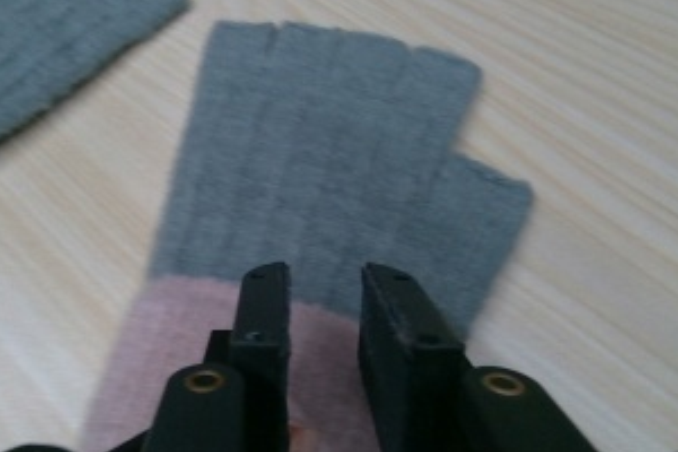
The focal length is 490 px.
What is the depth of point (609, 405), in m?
0.13
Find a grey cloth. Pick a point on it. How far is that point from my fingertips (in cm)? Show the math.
Where the fingertips would meet: pixel (313, 295), depth ≈ 11.2 cm
Grey cloth: pixel (324, 184), depth ≈ 15.7 cm
Forward = object depth - fingertip depth = 15.7 - 11.2 = 4.5 cm
Right of the fingertips ≈ 0.7 cm
Down from the fingertips ≈ -3.3 cm
Total distance = √(forward² + right² + down²) = √(4.5² + 0.7² + (-3.3)²) = 5.6 cm
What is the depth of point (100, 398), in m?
0.14
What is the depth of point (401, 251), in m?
0.14
